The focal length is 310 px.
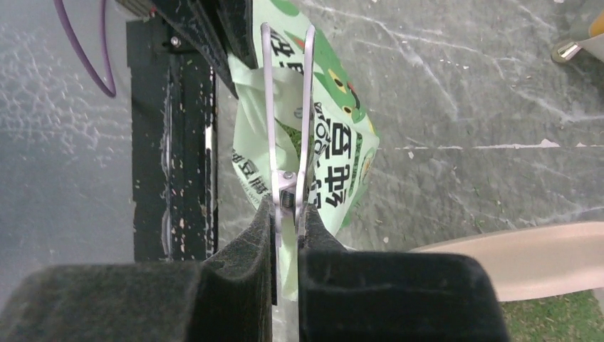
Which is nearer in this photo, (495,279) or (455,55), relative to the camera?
(495,279)

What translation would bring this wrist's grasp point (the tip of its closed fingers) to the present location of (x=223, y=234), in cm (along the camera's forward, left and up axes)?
(26.8, 10.8, -6.9)

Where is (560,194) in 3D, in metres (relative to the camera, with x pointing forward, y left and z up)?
(0.372, -0.307, -0.030)

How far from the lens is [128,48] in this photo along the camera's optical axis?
428mm

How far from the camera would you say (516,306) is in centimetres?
36.6

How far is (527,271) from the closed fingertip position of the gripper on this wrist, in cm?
22.7

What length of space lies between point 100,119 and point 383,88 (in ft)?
1.29

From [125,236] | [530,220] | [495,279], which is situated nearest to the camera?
[495,279]

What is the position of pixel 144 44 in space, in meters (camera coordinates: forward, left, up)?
(0.425, 0.227, 0.173)

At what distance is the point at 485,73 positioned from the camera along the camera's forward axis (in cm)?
38.1

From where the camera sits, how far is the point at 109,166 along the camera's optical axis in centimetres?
43.2

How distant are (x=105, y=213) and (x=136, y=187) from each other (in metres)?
0.06

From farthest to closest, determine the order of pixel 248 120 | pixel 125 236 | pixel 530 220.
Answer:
pixel 125 236 > pixel 530 220 > pixel 248 120

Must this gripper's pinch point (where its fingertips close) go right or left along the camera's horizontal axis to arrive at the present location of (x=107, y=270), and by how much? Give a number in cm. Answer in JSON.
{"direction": "left", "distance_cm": 1.6}

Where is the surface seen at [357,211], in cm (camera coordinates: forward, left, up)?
(39.7, -6.4, -5.4)

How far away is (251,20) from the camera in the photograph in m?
0.13

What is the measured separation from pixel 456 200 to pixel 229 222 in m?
0.29

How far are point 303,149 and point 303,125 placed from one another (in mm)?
12

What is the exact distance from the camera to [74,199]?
43.8 cm

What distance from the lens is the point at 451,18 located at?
0.39 meters

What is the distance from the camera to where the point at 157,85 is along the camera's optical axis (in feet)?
1.39

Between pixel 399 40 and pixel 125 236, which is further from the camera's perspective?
pixel 125 236

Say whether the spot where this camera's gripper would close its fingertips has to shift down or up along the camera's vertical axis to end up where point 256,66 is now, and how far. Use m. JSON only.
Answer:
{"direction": "up", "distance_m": 0.067}

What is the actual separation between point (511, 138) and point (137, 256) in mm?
515

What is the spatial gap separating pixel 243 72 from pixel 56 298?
0.408ft

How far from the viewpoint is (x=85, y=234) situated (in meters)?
0.44

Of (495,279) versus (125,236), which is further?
(125,236)
